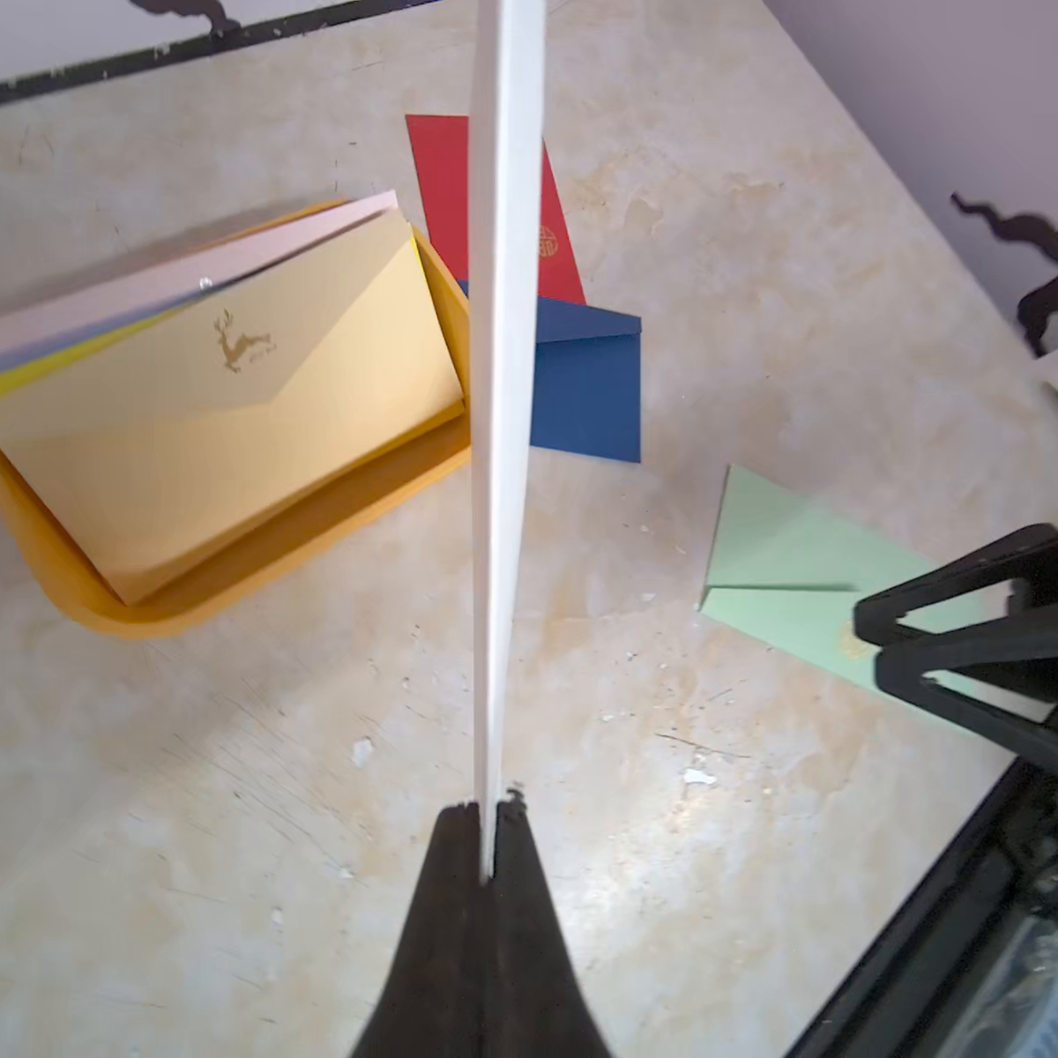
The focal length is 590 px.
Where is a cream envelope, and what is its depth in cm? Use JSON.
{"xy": [187, 431], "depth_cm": 28.7}
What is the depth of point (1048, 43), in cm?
50.2
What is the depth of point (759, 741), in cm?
38.0
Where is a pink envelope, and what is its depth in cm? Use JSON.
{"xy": [51, 324], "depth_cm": 27.2}
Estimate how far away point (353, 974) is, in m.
0.30
